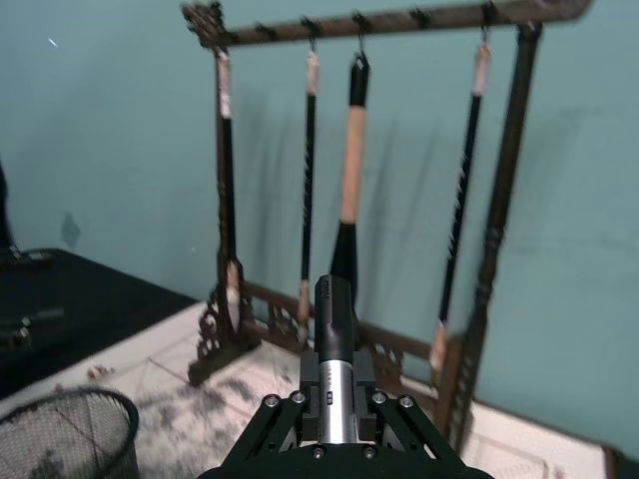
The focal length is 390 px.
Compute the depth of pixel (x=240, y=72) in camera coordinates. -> 17.9 inches
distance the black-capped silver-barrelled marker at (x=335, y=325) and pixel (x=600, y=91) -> 11.3 inches
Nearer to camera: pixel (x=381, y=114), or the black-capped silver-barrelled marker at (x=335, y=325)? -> the black-capped silver-barrelled marker at (x=335, y=325)
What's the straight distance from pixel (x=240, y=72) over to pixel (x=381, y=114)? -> 7.2 inches
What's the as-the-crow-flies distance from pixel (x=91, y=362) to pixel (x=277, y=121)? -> 13.3 inches
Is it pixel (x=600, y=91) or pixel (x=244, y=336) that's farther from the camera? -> pixel (x=244, y=336)
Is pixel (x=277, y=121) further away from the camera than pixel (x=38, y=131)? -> no
